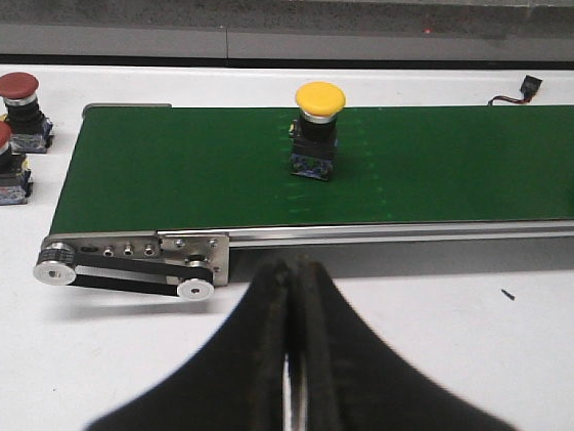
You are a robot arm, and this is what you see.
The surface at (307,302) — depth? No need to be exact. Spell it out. Ninety-two millimetres
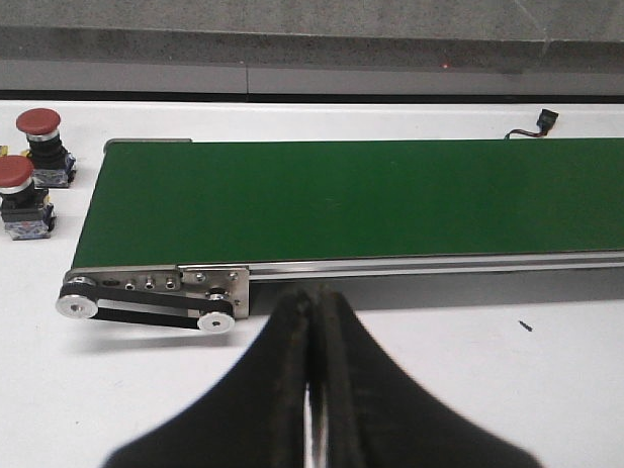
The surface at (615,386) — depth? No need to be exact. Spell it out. Four hundred sixteen millimetres
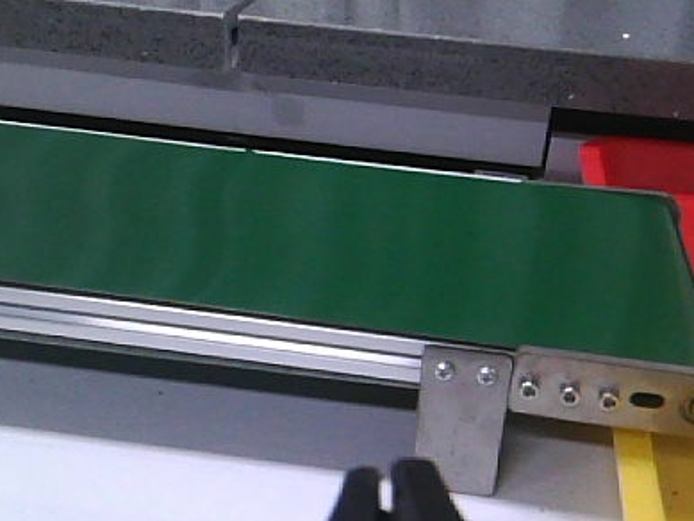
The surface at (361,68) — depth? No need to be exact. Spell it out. Five hundred ninety-nine millimetres
